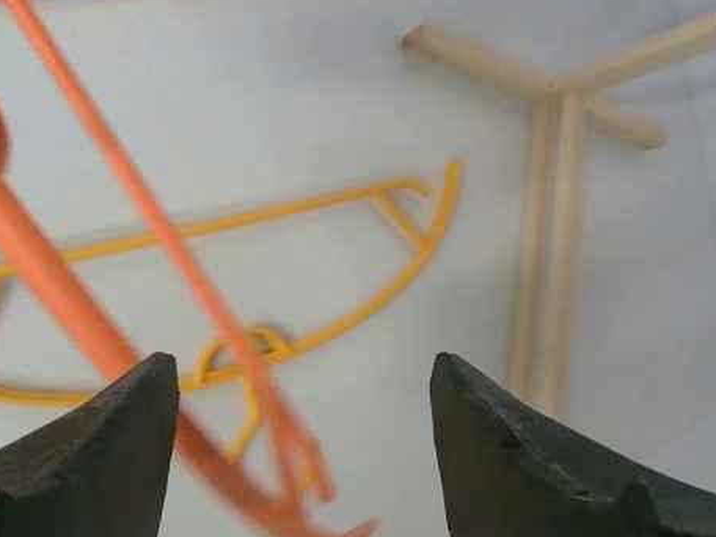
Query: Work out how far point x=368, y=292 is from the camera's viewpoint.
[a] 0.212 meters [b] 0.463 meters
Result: b
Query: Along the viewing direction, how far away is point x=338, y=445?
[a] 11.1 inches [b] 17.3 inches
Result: b
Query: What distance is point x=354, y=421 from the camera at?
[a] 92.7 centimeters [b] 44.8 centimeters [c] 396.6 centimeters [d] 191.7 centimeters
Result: b
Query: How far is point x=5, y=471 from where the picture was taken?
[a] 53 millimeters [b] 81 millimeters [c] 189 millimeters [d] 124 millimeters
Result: b
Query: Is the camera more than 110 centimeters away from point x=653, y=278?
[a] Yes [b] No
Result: b
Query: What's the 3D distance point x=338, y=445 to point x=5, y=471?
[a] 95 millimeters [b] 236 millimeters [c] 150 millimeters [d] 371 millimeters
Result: d
